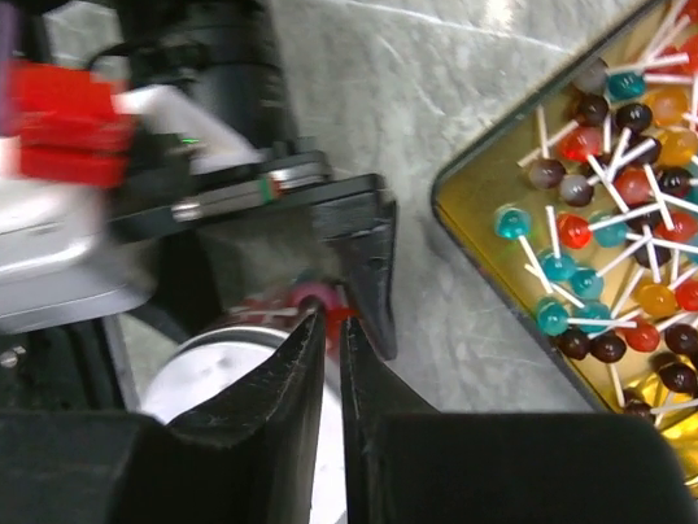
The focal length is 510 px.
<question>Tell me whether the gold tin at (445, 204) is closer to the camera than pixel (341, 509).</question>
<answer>No.</answer>
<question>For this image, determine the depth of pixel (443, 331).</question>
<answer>26.2 centimeters.</answer>
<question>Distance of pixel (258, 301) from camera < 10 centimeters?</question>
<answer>No.</answer>
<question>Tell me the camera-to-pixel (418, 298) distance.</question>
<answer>26.0 centimeters.</answer>
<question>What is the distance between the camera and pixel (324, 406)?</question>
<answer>16.9 centimeters.</answer>
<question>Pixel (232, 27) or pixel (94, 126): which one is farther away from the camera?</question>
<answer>Pixel (232, 27).</answer>
